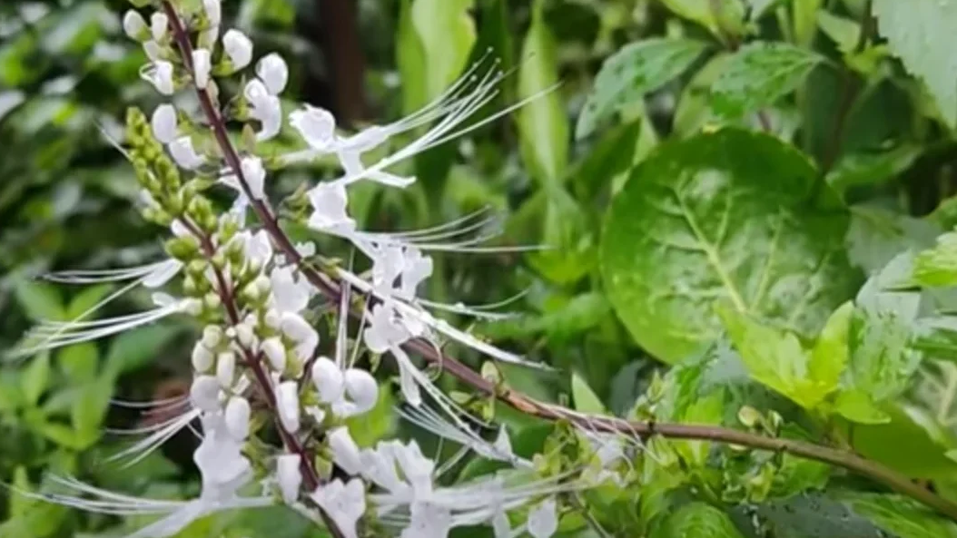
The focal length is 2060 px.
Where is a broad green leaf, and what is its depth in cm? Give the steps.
Location: (723, 243)
Opposite edges: (601, 265), (845, 219)
Size in the image = √((845 - 601)² + (265 - 219)²) = 248 px
Physical size ≈ 7.9 cm
Depth = focal length · physical size / size in the image = 2060 · 7.9 / 248 = 65.6 cm
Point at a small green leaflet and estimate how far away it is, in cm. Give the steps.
Location: (635, 77)
Opposite edges: (575, 136), (695, 40)
Size in the image = √((695 - 575)² + (136 - 40)²) = 154 px
Physical size ≈ 5.4 cm
Depth = focal length · physical size / size in the image = 2060 · 5.4 / 154 = 72.2 cm
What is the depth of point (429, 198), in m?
0.802
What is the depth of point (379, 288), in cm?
53.3
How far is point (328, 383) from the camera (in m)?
0.506
